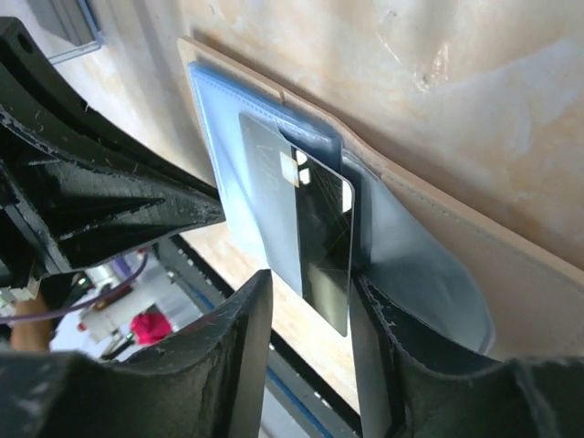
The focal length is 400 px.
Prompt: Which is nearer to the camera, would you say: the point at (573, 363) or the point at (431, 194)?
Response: the point at (573, 363)

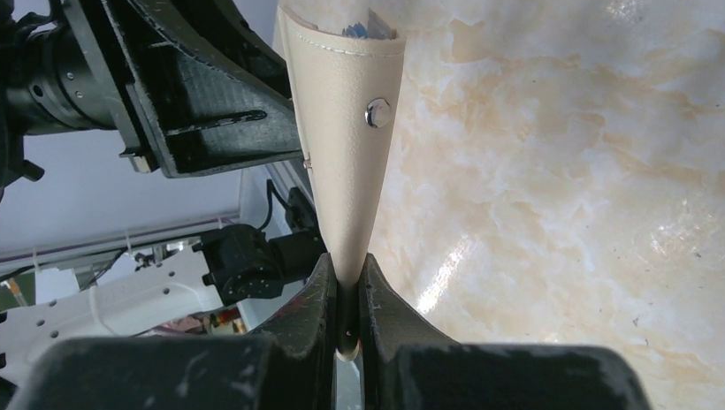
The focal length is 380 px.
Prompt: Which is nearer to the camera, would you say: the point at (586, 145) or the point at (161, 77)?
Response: the point at (161, 77)

